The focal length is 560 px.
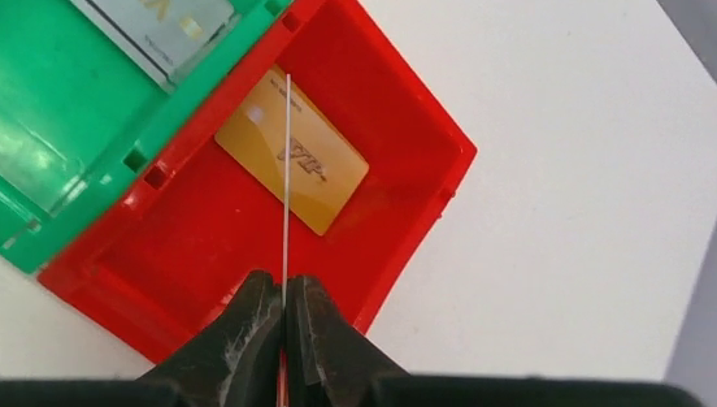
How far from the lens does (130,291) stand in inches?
8.85

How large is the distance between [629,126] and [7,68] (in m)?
0.470

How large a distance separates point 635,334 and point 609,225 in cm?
9.9

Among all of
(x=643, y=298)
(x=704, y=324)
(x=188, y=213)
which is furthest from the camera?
(x=704, y=324)

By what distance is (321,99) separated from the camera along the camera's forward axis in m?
0.309

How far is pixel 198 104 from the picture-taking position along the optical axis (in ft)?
0.697

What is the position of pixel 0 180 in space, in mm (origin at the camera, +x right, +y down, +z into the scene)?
(-140, -9, 203)

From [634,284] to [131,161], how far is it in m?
0.446

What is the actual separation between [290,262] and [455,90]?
17.2 centimetres

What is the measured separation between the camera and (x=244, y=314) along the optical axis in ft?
0.336

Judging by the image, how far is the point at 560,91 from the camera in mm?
456

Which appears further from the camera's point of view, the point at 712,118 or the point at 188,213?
the point at 712,118

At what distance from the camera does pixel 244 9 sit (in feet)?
0.932

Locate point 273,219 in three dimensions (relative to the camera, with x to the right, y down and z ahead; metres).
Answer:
(-0.048, 0.009, 0.310)

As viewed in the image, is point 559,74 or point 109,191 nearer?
point 109,191

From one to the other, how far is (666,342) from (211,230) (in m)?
0.436

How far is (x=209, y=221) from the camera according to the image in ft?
0.956

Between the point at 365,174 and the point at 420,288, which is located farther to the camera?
the point at 420,288

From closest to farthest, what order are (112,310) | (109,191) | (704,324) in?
(109,191) → (112,310) → (704,324)

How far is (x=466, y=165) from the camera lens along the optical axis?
0.958 ft

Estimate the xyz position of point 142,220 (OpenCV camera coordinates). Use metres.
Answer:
(-0.109, 0.009, 0.271)

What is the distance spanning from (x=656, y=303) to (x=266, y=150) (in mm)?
395

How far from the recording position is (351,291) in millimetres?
270
